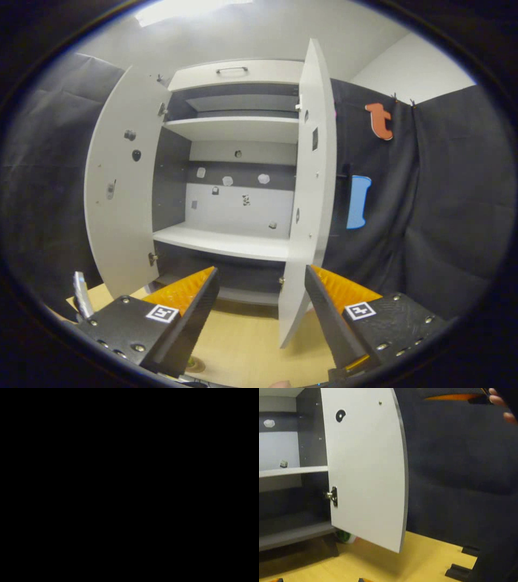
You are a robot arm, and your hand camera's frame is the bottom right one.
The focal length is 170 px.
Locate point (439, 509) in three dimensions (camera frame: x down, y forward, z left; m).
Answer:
(0.175, 1.132, -0.378)

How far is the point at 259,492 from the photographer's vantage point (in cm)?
46.4

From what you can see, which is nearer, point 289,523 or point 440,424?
point 289,523

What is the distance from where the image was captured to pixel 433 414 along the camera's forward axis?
126.2 cm

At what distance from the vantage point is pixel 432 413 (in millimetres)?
1262

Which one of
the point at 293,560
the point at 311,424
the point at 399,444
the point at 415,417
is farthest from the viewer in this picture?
the point at 415,417

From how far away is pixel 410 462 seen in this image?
1063 mm

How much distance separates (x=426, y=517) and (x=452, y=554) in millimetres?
544

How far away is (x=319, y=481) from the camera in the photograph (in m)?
0.494

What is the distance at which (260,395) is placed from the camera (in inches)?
17.94

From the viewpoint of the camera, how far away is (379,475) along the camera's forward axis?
325mm

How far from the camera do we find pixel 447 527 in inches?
45.50

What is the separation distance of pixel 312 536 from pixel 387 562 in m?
0.251

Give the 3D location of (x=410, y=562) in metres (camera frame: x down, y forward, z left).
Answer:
(0.265, 0.467, -0.088)

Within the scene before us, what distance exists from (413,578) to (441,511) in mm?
814

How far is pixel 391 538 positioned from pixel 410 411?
1160mm

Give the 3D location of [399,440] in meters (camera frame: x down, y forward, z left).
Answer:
(-0.087, 0.282, -0.025)

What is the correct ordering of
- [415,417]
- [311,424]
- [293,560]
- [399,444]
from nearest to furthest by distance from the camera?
[399,444] → [293,560] → [311,424] → [415,417]

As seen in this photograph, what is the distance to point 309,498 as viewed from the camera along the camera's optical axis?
0.565 metres

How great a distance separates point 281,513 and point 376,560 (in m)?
0.422

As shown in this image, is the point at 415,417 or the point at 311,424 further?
the point at 415,417

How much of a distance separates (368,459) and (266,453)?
0.458 meters

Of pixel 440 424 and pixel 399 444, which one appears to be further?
pixel 440 424
